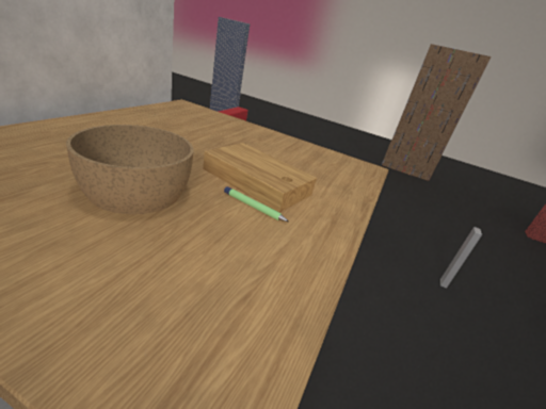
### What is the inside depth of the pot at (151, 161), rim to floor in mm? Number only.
67

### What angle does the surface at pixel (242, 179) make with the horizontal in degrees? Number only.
89

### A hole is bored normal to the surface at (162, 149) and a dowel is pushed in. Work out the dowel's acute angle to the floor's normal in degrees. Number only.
83

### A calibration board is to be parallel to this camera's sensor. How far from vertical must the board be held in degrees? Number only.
29

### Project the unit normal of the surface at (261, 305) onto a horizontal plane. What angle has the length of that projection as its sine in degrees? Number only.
0

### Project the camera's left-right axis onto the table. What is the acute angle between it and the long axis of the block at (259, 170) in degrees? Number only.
38

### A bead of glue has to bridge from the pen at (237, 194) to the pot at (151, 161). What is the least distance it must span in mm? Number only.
58

